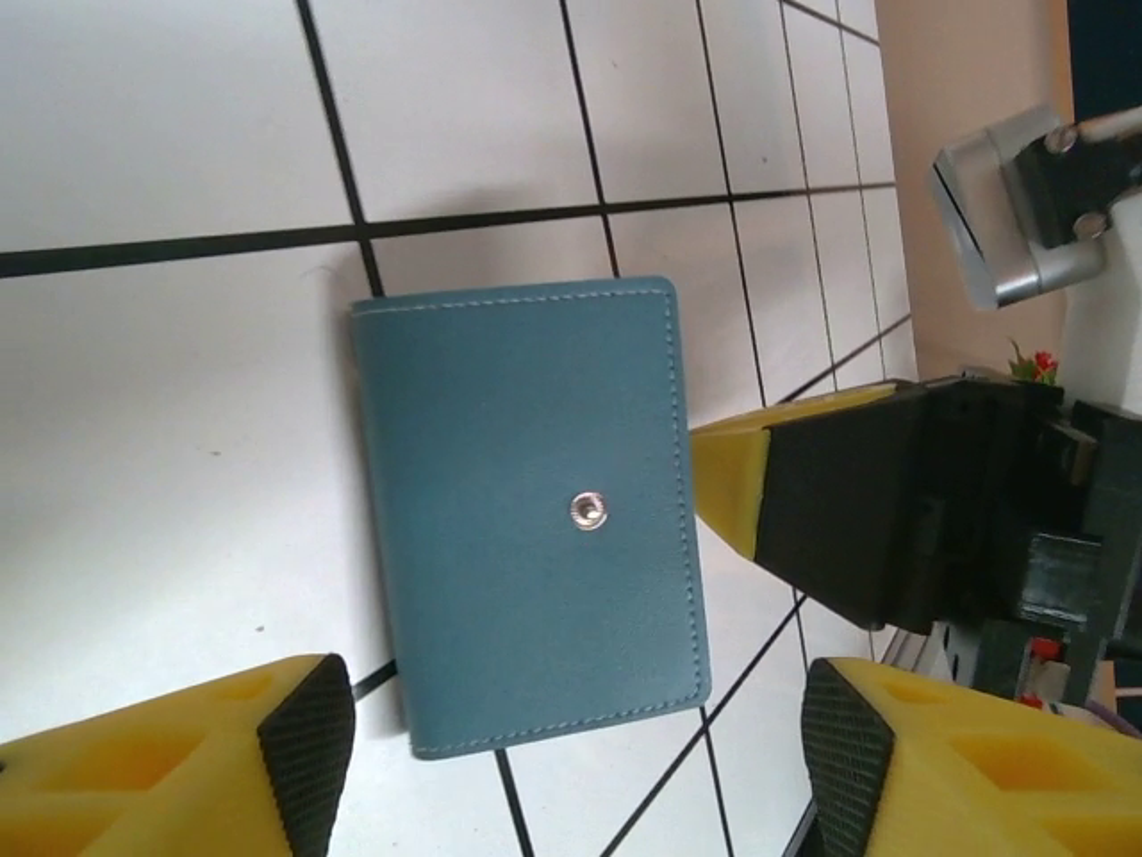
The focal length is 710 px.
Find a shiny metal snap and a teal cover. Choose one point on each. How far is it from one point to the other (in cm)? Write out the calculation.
Shiny metal snap: pixel (589, 507), depth ≈ 16.5 cm
Teal cover: pixel (518, 400), depth ≈ 15.9 cm
Difference in the image plane ≈ 3.0 cm
Depth difference = 16.5 − 15.9 = 0.6 cm
Straight-line distance = √(difference in the image plane² + depth difference²) = √(3.0² + 0.6²) = 3.1 cm
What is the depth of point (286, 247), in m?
0.150
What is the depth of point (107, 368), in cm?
12.3
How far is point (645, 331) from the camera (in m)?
0.165
